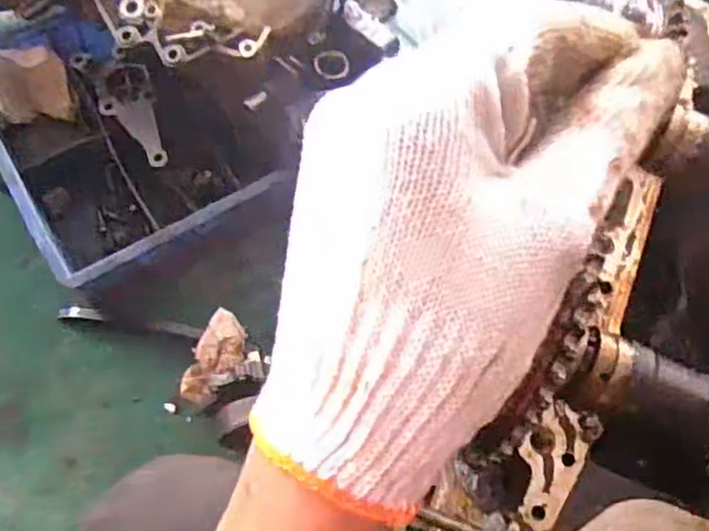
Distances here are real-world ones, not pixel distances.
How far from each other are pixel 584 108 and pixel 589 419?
0.110 m

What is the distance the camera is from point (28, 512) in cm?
74.2

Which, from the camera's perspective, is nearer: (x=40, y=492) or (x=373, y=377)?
(x=373, y=377)

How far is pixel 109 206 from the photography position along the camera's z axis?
0.872 metres

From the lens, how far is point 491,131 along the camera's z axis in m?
0.165

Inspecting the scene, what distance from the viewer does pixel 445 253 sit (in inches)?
6.17

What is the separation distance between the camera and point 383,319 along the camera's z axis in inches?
6.22

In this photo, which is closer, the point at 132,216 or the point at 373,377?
the point at 373,377

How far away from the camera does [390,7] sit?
1.050 meters

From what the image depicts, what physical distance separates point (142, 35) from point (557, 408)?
671 mm

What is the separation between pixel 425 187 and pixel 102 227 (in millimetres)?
770

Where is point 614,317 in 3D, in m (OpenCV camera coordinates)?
(0.092, 0.019, 0.250)

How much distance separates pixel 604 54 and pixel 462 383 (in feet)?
0.304

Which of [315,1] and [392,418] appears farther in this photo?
[315,1]

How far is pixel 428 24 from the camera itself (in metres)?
1.055

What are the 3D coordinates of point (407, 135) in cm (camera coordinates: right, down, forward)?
(1.1, -2.7, 15.5)

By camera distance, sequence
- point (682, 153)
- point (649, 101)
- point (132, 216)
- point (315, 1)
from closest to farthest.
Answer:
point (649, 101) → point (682, 153) → point (315, 1) → point (132, 216)

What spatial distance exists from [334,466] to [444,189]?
6.9 centimetres

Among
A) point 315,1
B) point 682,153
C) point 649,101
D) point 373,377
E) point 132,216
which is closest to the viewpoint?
point 373,377

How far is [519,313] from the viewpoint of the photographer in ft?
0.532

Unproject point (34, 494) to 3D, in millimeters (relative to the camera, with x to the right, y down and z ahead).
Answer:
(-348, 252, 753)

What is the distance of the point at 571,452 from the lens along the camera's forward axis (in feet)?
0.762

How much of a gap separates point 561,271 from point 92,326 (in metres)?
0.770
